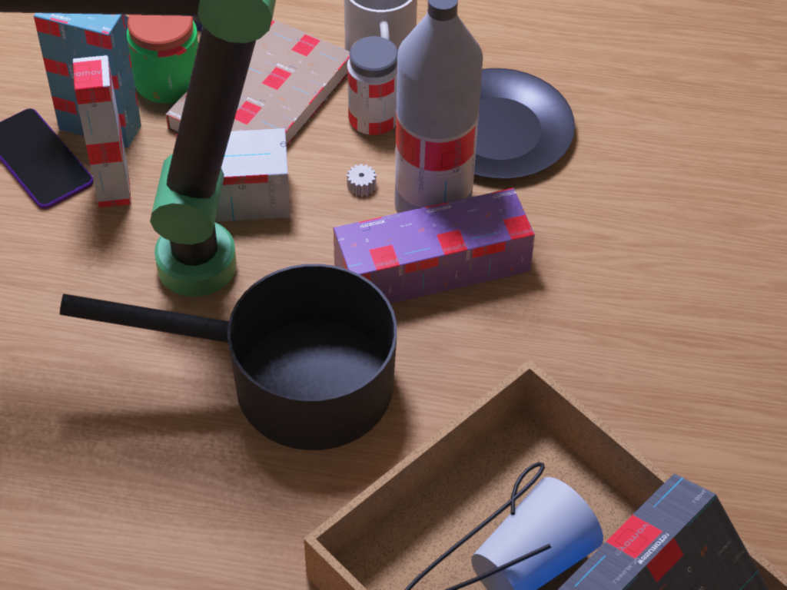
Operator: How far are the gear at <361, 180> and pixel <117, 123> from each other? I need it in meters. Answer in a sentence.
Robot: The distance is about 0.28 m.
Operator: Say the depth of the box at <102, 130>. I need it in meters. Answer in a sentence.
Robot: It's 1.73 m away.
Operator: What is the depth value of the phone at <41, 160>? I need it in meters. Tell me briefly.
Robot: About 1.86 m from the camera.
